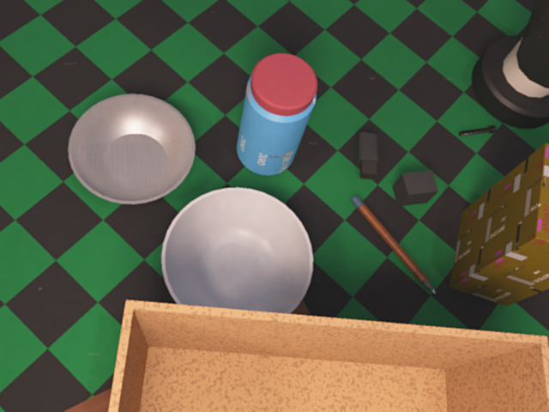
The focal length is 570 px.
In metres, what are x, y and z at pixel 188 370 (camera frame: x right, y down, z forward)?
(-0.080, 0.152, 0.529)

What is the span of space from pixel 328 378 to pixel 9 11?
1.751 ft

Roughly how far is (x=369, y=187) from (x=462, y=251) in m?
0.119

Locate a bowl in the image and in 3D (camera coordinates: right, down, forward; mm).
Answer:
(238, 253), at (-37, 48, 577)

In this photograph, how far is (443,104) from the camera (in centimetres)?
68.8

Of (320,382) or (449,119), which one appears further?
(449,119)

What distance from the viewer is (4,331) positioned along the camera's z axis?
0.522 metres

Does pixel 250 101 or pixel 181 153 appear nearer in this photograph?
pixel 250 101

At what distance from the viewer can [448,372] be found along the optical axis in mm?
555

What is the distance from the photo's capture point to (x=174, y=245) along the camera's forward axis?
0.541 m

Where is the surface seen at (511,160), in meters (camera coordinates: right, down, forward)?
(0.279, -0.053, 0.672)

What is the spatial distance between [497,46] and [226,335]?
487mm

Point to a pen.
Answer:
(392,242)

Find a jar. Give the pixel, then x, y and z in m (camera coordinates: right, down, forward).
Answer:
(275, 112), at (0.001, -0.082, 0.501)

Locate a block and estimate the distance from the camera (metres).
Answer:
(414,188), 0.602 metres

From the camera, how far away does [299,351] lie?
1.668 feet

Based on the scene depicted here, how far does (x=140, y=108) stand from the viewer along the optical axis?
0.603 metres

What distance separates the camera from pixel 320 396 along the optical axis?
0.537 m

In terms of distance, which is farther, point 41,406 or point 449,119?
point 449,119

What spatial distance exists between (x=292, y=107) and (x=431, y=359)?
0.253 meters

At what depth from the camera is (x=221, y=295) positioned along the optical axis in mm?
559
